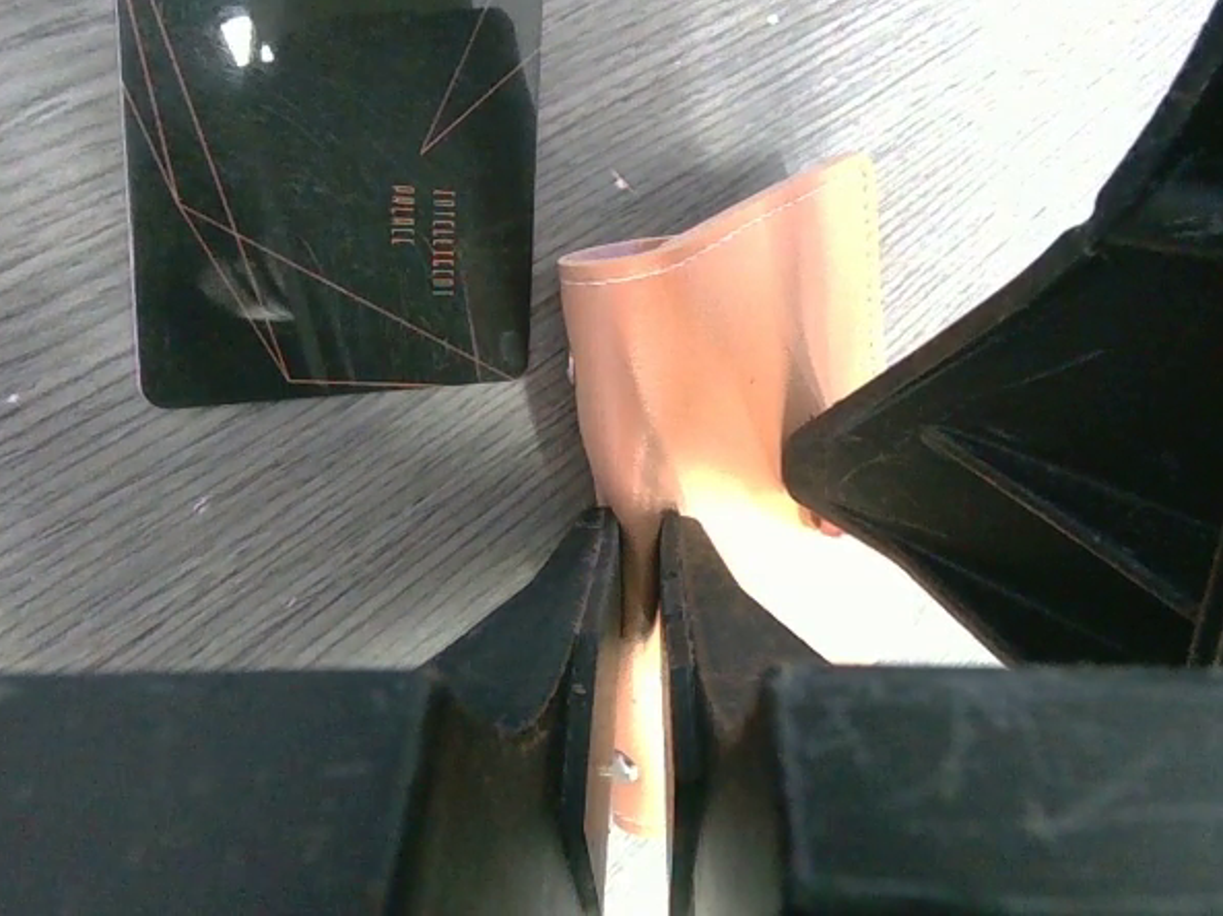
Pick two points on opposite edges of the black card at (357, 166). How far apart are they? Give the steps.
Actual span: about 5.3 cm
Endpoints: (128, 166), (533, 166)
Span in the image = 533 - 128 = 405 px
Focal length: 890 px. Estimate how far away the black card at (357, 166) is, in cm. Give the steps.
Depth = focal length * actual span / span in the image = 890 * 5.3 / 405 = 11.6 cm
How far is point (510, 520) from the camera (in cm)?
14.2
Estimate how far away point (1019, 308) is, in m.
0.11
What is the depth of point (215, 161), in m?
0.10
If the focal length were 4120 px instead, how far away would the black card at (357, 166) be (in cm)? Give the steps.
Depth = focal length * actual span / span in the image = 4120 * 5.3 / 405 = 53.9 cm
